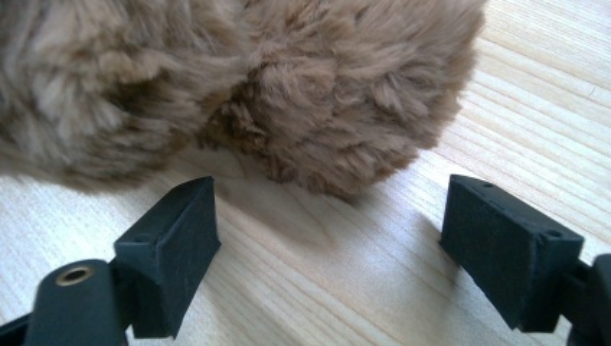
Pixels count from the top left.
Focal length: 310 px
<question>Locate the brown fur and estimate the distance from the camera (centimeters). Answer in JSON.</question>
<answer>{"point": [288, 94], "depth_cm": 7.1}</answer>
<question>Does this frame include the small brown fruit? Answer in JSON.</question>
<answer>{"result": false}</answer>
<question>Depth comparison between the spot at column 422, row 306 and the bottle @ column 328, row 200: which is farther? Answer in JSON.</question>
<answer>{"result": null}</answer>
